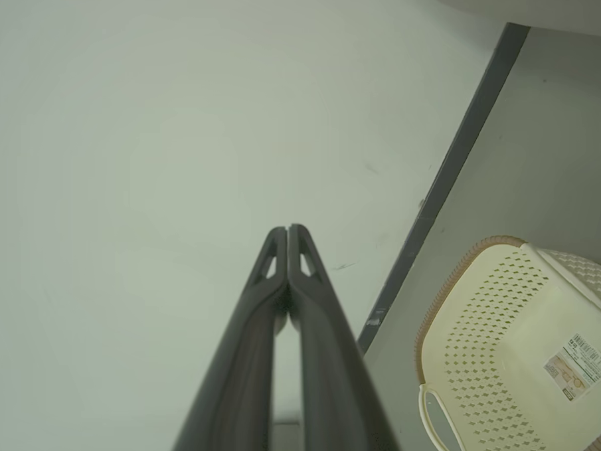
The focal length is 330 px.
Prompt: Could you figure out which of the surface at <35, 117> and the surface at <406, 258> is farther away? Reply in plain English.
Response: Between the surface at <35, 117> and the surface at <406, 258>, the more distant from the lens is the surface at <406, 258>.

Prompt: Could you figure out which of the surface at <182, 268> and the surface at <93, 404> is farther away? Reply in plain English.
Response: Between the surface at <182, 268> and the surface at <93, 404>, the more distant from the lens is the surface at <93, 404>.

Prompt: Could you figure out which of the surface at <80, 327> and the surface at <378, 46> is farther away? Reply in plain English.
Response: Between the surface at <80, 327> and the surface at <378, 46>, the more distant from the lens is the surface at <80, 327>.

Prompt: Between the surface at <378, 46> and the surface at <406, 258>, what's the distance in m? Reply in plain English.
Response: The direct distance between the surface at <378, 46> and the surface at <406, 258> works out to 0.466 metres.

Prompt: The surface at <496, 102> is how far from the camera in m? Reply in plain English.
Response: The picture puts the surface at <496, 102> at a depth of 0.567 metres.

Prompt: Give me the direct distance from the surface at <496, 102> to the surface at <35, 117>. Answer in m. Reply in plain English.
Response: Going straight from the surface at <496, 102> to the surface at <35, 117> covers 0.720 metres.

